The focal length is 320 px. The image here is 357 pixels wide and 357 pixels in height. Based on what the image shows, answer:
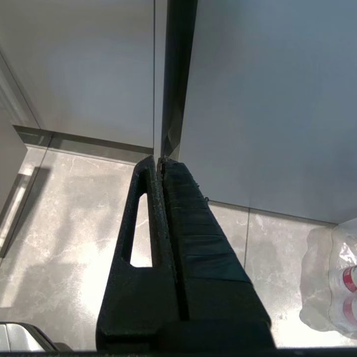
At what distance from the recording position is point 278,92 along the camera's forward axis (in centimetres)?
49.5

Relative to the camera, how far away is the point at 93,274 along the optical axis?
2.550ft

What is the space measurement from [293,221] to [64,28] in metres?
0.727

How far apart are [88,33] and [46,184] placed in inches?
18.99

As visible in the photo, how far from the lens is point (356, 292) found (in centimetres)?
69.6

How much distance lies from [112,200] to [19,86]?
37.2cm

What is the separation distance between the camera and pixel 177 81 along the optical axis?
0.531 m

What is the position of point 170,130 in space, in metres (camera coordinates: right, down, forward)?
(-0.019, -0.099, 0.658)

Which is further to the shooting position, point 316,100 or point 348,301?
point 348,301

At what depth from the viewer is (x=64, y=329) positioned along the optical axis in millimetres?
718

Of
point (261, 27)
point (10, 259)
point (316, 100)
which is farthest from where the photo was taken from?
point (10, 259)

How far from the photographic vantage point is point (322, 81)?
46.5 centimetres

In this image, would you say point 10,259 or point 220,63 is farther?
point 10,259

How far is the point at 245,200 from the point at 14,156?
596mm

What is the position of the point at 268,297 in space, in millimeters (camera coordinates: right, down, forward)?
(218, 291, 817)

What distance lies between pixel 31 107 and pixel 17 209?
0.948 feet

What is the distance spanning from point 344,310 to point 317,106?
46.1cm

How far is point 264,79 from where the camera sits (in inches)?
18.71

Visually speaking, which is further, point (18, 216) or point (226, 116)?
point (18, 216)

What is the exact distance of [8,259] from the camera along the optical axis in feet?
2.544

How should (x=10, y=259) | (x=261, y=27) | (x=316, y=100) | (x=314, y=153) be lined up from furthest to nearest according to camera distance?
(x=10, y=259), (x=314, y=153), (x=316, y=100), (x=261, y=27)

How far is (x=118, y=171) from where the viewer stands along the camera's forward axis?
0.903 m

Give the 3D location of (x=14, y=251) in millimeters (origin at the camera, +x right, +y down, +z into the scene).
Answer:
(-429, 191, 785)
